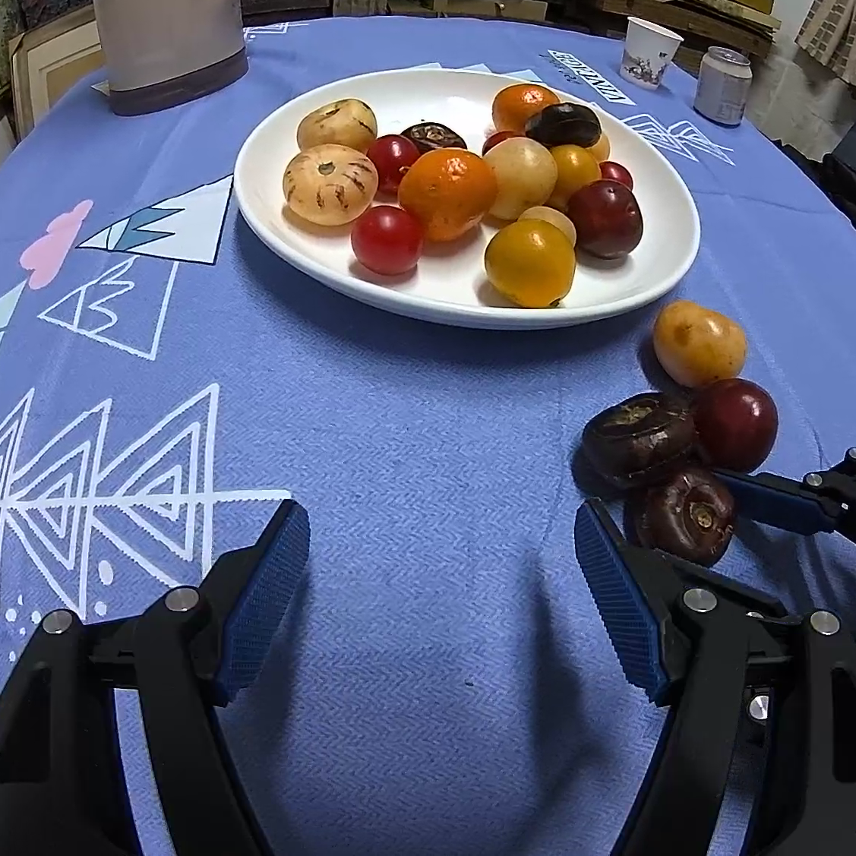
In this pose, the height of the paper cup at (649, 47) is 79 millimetres.
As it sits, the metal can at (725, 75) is 88 millimetres tall.
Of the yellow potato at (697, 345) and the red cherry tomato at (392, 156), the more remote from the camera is the red cherry tomato.
